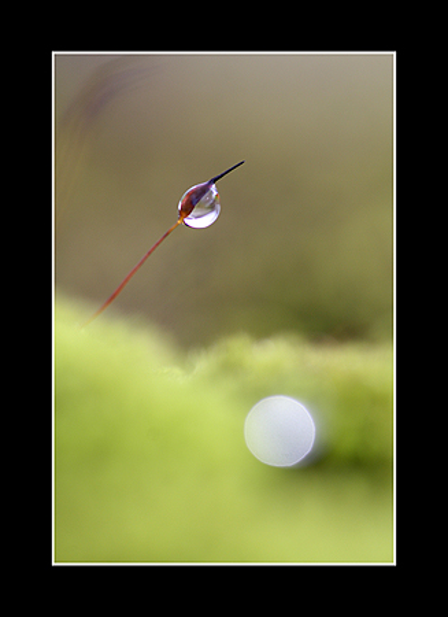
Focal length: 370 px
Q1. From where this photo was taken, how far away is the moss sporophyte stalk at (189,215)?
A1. around 0.9 inches

